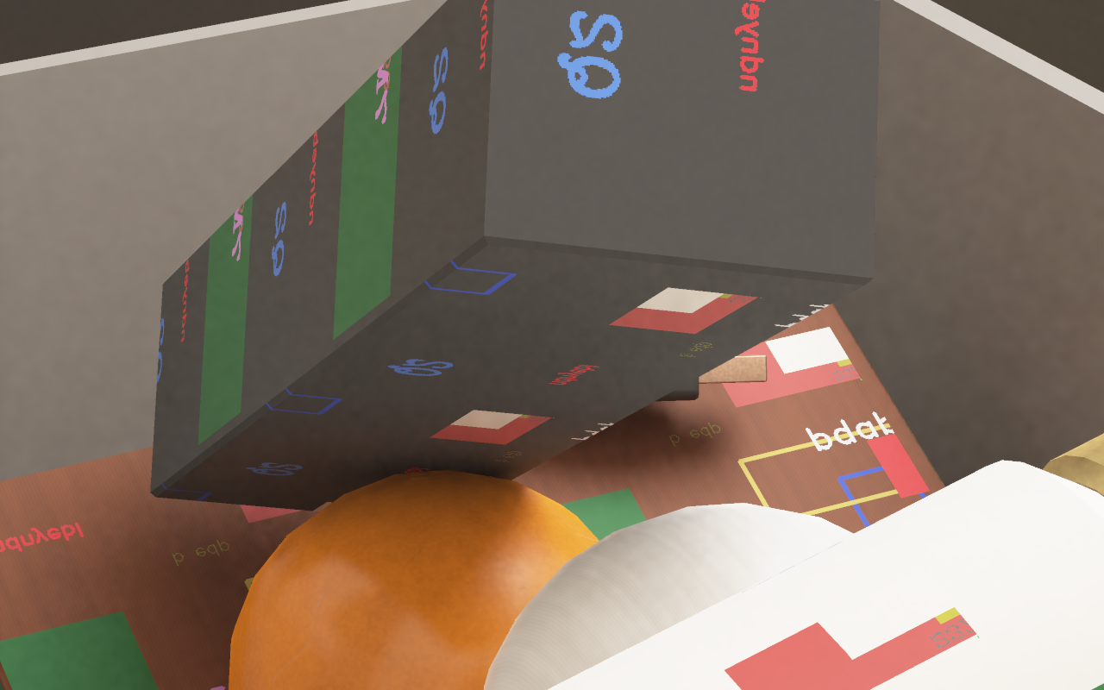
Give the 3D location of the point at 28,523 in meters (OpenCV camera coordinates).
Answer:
(-0.084, 0.029, 0.650)

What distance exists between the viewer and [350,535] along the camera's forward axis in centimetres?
58.2

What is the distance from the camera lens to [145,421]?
2.434 feet

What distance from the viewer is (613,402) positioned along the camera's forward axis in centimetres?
54.8

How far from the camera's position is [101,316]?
730 mm

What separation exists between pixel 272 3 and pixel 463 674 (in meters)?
0.334

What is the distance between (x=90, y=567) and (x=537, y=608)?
6.25 inches

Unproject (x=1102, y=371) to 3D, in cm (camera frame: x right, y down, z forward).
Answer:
(9.4, 0.4, 69.0)

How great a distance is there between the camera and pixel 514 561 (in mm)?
576

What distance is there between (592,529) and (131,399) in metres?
0.110

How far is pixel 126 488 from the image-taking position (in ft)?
2.160

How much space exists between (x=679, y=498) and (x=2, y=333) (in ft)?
0.429

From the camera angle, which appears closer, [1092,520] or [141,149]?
[1092,520]

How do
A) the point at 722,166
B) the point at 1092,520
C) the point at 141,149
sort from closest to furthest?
the point at 1092,520 < the point at 722,166 < the point at 141,149

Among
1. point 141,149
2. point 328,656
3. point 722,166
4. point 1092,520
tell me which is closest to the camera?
point 1092,520

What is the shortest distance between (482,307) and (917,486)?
0.212 meters

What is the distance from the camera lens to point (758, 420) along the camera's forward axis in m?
0.694

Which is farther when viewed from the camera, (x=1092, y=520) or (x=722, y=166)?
(x=722, y=166)

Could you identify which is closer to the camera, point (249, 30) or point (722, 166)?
point (722, 166)

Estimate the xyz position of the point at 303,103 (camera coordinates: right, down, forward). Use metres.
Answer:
(-0.045, -0.044, 0.733)

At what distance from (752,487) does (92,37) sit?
24.4 cm

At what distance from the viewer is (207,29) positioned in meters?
0.724

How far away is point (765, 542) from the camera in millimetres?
498
